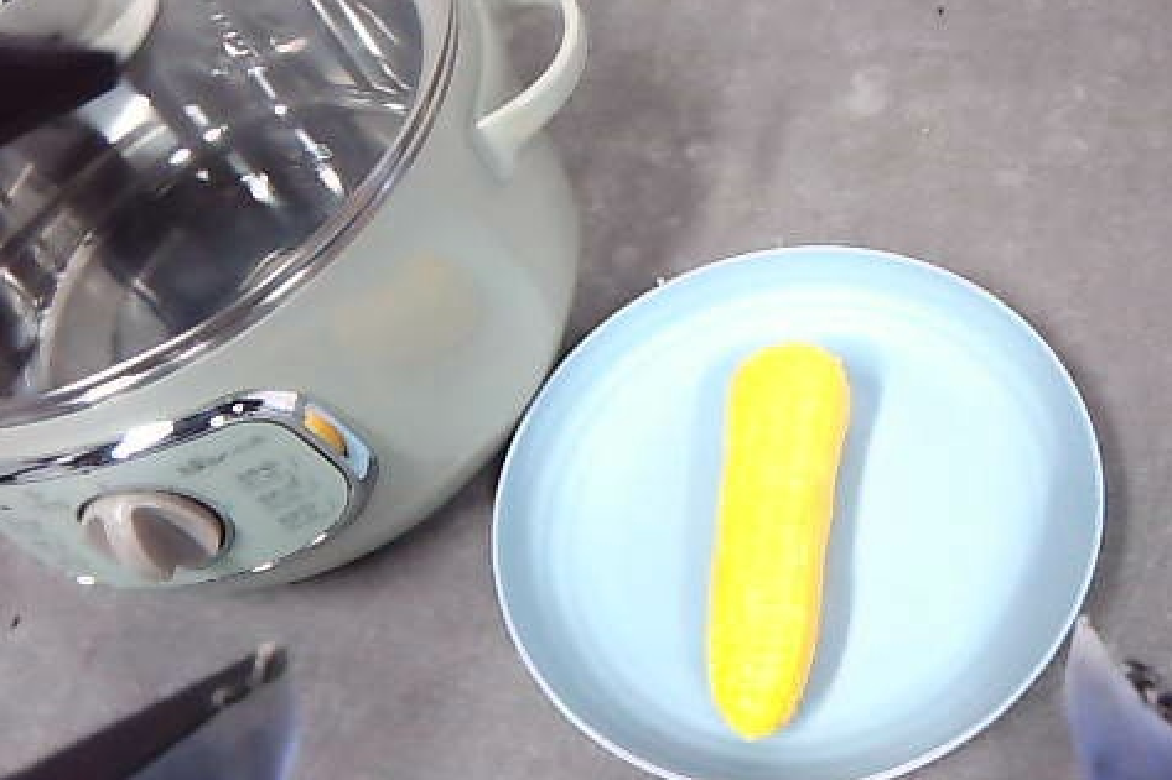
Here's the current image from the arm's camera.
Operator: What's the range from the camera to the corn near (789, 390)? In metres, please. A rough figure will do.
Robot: 0.37 m.
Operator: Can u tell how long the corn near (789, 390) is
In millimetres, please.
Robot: My estimate is 130 mm.
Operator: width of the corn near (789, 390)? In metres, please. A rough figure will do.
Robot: 0.03 m wide.
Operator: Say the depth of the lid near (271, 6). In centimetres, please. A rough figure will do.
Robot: Around 43 cm.
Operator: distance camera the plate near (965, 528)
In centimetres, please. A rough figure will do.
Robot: Estimated at 37 cm.
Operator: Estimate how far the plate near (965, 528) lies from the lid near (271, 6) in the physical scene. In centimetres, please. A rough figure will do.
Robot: roughly 33 cm
